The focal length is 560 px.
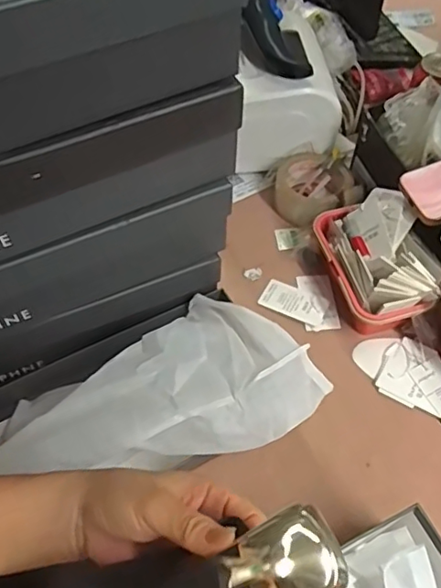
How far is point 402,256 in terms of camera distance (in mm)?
601

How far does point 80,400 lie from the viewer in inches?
19.38

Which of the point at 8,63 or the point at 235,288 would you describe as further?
the point at 235,288

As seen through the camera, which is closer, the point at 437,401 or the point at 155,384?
the point at 155,384

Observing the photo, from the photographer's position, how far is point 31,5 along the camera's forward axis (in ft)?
1.113

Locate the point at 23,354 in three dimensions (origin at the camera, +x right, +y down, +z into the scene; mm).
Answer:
(-200, 63, 579)

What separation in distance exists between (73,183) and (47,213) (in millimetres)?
33

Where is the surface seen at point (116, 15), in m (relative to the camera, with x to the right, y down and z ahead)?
(-0.064, -0.172, 0.368)

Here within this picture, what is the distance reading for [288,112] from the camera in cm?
72.4

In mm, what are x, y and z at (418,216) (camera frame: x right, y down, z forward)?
(217, -84, 609)

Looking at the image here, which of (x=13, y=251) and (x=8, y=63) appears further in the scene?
(x=13, y=251)

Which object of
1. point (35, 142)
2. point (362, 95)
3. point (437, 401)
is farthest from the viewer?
point (362, 95)

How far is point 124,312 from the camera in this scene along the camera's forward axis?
23.47 inches

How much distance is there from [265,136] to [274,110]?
4.2 cm

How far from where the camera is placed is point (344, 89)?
88.8 centimetres

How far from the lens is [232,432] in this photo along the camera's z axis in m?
0.484

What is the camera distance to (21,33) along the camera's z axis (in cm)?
34.6

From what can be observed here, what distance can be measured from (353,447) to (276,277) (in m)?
0.234

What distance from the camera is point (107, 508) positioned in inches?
13.10

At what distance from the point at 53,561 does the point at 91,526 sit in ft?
0.148

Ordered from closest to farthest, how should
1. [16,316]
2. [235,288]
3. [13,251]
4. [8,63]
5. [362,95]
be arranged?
1. [8,63]
2. [13,251]
3. [16,316]
4. [235,288]
5. [362,95]

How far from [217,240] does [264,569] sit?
375 millimetres

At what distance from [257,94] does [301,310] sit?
0.888 feet
